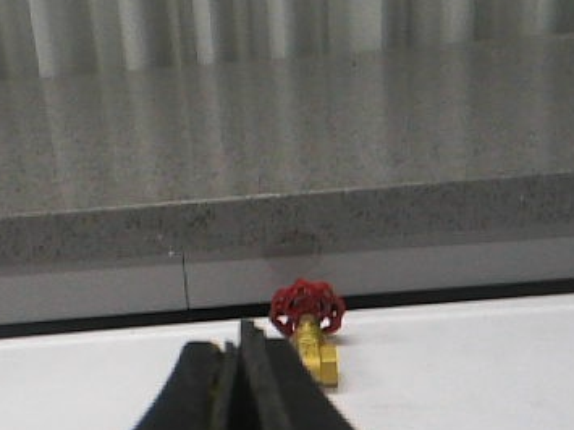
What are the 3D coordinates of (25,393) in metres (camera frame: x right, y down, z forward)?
(-0.173, 0.118, 0.517)

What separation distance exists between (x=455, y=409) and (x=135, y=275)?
0.826 ft

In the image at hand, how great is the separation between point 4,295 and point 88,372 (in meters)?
0.104

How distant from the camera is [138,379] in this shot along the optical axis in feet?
1.723

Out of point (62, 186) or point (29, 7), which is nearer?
point (62, 186)

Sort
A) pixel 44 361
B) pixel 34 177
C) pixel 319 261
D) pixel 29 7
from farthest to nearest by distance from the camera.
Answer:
pixel 29 7
pixel 34 177
pixel 319 261
pixel 44 361

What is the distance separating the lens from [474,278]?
24.05 inches

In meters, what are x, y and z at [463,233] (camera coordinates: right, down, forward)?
(0.126, 0.013, 0.580)

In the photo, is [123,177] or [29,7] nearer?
[123,177]

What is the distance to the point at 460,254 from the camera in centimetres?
60.3

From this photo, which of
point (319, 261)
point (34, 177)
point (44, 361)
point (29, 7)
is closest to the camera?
point (44, 361)

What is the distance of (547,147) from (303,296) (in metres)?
0.229

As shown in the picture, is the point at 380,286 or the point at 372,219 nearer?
the point at 372,219

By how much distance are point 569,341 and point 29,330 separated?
392 millimetres

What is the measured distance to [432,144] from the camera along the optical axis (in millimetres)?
654

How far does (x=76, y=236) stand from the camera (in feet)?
1.856

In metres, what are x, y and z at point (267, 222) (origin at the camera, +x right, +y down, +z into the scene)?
(-0.014, 0.005, 0.571)

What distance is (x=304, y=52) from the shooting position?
1.113 meters

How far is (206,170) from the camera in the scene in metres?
0.633

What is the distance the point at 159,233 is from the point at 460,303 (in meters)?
0.231

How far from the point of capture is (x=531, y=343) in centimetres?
54.1

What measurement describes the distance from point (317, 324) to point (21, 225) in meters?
0.222

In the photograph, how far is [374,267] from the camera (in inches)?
23.74
